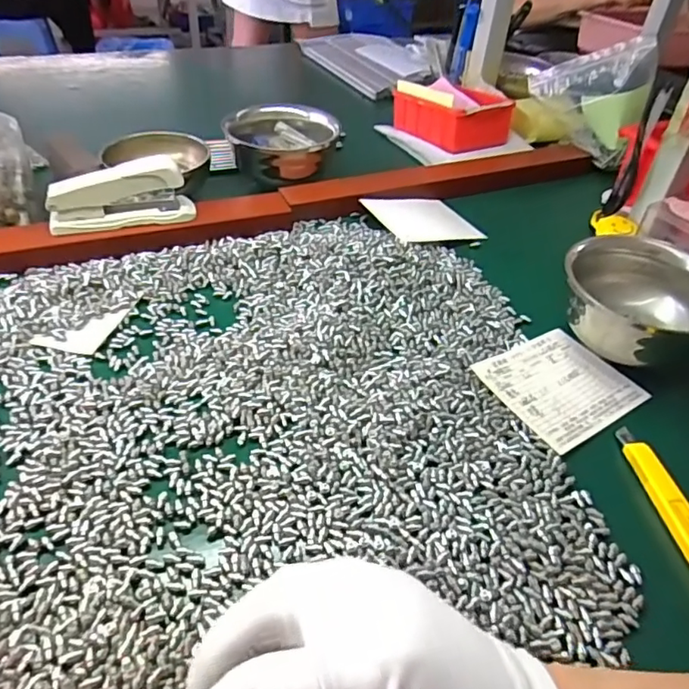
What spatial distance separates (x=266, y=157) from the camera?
59.5cm

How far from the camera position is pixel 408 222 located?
564 mm

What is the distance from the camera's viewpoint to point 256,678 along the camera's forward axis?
16.4cm

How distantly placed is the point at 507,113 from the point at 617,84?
122mm

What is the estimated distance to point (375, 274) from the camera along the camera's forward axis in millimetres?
486

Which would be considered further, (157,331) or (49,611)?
(157,331)

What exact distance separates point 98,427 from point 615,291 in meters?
0.404

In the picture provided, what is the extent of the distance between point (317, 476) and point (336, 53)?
833 mm

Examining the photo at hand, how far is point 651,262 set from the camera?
17.44 inches

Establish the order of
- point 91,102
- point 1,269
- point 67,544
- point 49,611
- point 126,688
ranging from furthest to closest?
point 91,102, point 1,269, point 67,544, point 49,611, point 126,688

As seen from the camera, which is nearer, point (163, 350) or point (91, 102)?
point (163, 350)

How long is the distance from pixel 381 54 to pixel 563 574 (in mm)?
869

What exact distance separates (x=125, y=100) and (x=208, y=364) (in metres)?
0.651

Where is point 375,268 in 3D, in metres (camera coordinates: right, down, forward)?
(0.027, -0.066, 0.488)

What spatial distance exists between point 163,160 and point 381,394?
0.962 feet

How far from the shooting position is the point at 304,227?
0.570 m

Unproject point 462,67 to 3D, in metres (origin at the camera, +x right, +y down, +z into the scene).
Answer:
(0.161, -0.379, 0.768)

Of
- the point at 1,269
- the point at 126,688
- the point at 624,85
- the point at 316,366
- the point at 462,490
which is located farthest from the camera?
the point at 624,85

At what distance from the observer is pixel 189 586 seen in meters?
0.295

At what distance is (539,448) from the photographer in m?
0.375

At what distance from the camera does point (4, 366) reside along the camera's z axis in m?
0.404

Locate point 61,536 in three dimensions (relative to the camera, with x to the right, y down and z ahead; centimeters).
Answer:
(-15.7, 10.6, 31.1)

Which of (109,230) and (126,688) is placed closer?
(126,688)
